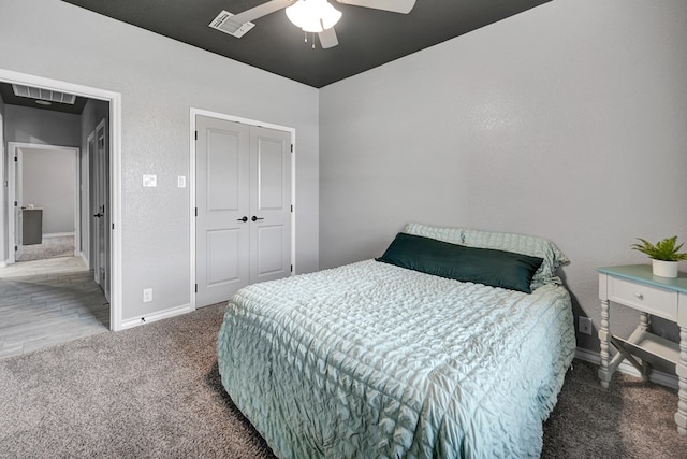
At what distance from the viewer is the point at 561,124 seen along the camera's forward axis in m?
2.30

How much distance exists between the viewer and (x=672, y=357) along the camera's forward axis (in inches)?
66.2

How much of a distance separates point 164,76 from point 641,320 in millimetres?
4166

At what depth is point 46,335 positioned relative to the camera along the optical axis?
104 inches

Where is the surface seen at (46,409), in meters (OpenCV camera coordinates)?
(-1.61, 0.97, 1.71)

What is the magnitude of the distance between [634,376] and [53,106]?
7885 mm

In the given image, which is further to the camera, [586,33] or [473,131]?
[473,131]

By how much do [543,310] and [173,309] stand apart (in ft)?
10.2

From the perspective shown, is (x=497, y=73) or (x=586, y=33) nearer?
(x=586, y=33)

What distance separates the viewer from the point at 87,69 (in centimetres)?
251

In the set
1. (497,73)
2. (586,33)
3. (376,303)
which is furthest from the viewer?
(497,73)

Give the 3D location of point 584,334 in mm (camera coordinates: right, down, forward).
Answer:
(1749, 764, 2287)

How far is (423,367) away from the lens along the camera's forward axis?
1034mm

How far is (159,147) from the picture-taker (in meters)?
2.90

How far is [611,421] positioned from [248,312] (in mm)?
1976

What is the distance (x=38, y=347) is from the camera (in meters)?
2.42

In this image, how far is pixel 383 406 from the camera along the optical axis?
3.22 ft

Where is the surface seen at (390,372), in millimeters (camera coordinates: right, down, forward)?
(152, 466, 1028)

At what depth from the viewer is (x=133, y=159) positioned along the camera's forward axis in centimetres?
276

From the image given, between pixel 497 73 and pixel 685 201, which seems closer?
pixel 685 201

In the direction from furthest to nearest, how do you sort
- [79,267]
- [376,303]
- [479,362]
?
[79,267]
[376,303]
[479,362]

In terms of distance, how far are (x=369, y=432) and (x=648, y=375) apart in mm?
2132

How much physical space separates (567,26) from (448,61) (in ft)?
3.01
